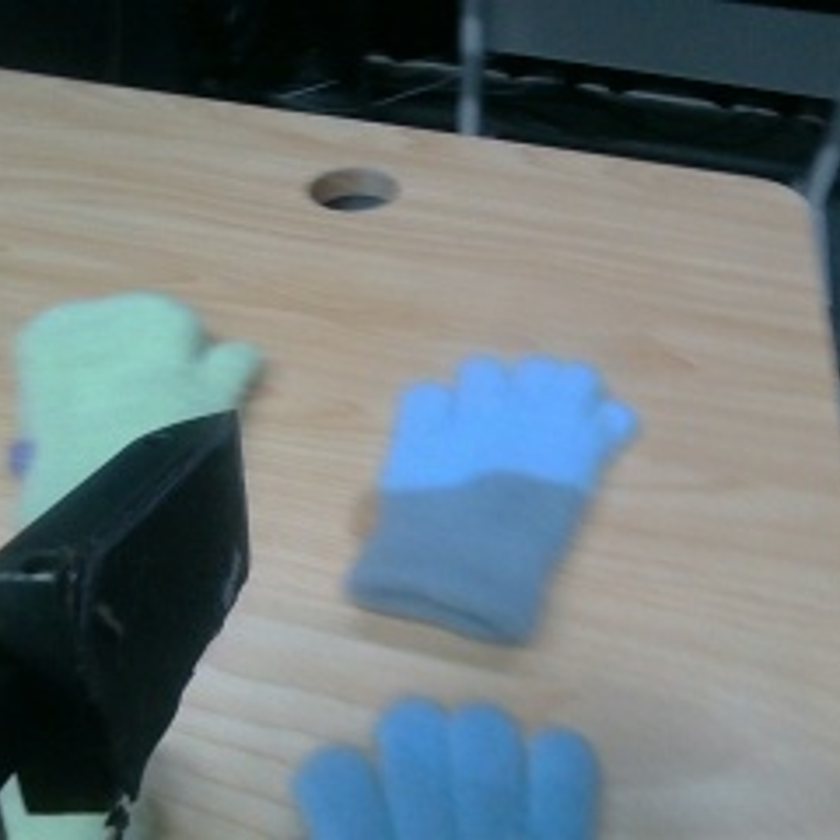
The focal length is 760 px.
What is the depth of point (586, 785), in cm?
19.5
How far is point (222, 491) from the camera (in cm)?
8.5
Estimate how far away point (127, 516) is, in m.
0.068
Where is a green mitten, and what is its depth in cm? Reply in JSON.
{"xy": [124, 372], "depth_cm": 27.6}
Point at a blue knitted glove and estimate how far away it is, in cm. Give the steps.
Location: (463, 785)
Edges: (299, 770), (596, 770)
Apparent span = 596 - 299 = 297 px
Real span ≈ 7.7 cm
Depth = focal length · real span / apparent span = 760 · 7.7 / 297 = 19.7 cm
